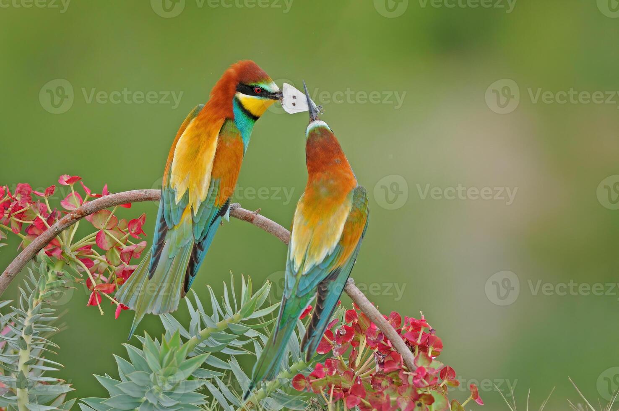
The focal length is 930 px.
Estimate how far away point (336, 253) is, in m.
0.751
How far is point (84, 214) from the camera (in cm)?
76.2
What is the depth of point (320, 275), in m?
0.735
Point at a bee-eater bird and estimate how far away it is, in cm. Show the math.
Position in the image: (317, 246)
Endpoints: (245, 397), (307, 90)
Size in pixels = sqrt((307 - 245)^2 + (397 - 90)^2) = 313 px
True size ≈ 25.4 cm
Depth = focal length * true size / size in pixels = 930 * 25.4 / 313 = 75.5 cm
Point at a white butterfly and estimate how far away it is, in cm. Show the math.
Position in the image: (295, 100)
Endpoints: (282, 89), (308, 110)
Size in pixels = sqrt((308 - 282)^2 + (110 - 89)^2) = 33 px
True size ≈ 2.9 cm
Depth = focal length * true size / size in pixels = 930 * 2.9 / 33 = 81.7 cm
